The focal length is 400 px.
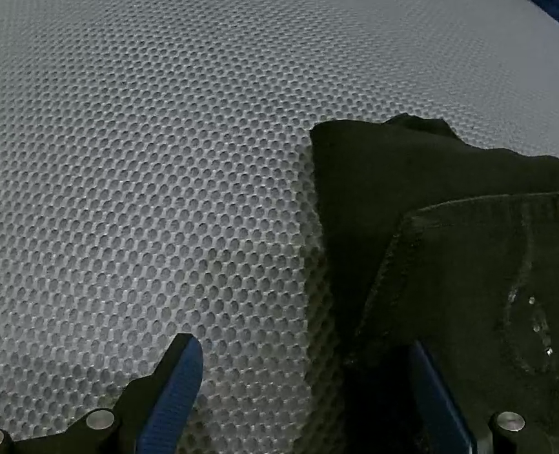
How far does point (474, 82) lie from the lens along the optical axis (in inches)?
9.91

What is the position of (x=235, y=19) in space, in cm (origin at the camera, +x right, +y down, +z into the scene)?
(-2.8, -12.7, 22.0)

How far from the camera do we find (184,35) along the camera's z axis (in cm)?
20.7

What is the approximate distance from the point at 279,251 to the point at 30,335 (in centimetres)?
10.9

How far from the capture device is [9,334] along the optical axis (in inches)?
5.06

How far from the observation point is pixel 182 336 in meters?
0.112

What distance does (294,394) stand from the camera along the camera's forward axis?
14.4cm

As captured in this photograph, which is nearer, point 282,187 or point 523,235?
point 523,235

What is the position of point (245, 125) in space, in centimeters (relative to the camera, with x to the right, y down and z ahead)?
(-1.7, -4.9, 18.8)

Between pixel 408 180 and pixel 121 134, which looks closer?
pixel 408 180

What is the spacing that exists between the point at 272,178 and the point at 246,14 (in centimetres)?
12.2

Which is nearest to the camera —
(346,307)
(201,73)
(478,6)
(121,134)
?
(346,307)

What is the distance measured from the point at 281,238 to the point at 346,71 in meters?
0.116

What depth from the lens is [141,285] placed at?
149 millimetres

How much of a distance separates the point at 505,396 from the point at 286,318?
8.8cm

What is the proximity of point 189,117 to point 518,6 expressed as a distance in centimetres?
41.7

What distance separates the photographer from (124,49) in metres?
0.195

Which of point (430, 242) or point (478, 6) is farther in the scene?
point (478, 6)

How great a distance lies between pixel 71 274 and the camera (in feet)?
0.473

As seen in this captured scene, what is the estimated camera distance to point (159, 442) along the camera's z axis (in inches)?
3.07

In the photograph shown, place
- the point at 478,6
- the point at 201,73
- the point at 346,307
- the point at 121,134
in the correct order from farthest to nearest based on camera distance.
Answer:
the point at 478,6, the point at 201,73, the point at 121,134, the point at 346,307

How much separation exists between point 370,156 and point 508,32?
11.48 inches

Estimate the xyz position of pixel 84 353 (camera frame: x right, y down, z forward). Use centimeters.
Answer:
(-7.4, 4.7, 13.2)
